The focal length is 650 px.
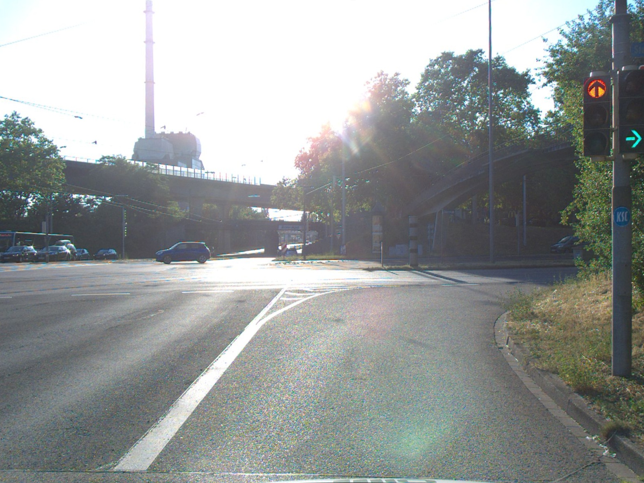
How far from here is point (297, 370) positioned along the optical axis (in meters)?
7.62

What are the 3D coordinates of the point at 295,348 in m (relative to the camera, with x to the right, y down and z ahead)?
(-0.38, 1.46, 9.35)

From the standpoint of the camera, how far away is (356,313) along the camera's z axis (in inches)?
529

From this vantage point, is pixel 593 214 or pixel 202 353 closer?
pixel 202 353

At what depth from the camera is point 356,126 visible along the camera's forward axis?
77528mm

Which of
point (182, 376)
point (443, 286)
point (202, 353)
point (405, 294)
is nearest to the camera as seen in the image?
point (182, 376)

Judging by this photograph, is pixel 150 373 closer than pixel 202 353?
Yes

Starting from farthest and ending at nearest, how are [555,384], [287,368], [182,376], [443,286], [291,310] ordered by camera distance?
[443,286]
[291,310]
[287,368]
[182,376]
[555,384]

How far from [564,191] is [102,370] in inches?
2981

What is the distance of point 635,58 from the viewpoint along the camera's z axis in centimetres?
672

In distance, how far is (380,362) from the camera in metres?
8.16

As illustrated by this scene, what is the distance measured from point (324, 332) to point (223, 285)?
454 inches

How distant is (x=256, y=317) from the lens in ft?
42.0

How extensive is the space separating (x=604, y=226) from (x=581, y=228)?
1.97 meters

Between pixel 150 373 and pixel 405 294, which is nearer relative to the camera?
pixel 150 373

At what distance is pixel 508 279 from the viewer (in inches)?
955

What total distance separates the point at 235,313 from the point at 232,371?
6124mm

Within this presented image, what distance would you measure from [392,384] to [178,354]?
3230 millimetres

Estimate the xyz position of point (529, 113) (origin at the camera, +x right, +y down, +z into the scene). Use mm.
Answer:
(23589, -13843, 72836)

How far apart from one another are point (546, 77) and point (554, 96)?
243cm

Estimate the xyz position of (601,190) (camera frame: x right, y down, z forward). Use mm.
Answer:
(5176, -894, 11837)

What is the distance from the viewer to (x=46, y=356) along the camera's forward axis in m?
8.93

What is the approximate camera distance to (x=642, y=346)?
7865 mm
